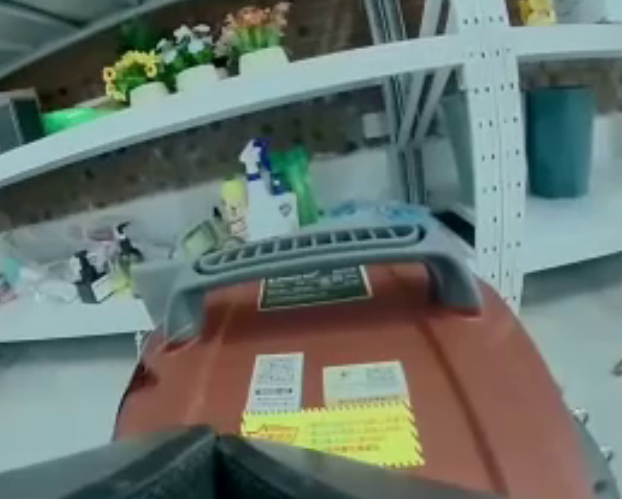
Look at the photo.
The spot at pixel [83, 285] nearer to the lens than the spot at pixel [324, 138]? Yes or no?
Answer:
yes
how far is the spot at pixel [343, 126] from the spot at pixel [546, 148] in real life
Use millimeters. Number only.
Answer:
637
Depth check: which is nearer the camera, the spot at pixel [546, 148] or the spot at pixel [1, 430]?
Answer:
spot at pixel [1, 430]
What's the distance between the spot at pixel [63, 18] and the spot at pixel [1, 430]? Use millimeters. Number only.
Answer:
1252
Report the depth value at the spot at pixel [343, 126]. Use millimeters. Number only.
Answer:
1265
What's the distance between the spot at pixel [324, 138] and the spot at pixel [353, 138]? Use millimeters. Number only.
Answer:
101
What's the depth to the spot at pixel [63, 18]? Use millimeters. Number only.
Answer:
887
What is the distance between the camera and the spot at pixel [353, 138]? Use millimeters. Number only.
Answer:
1278
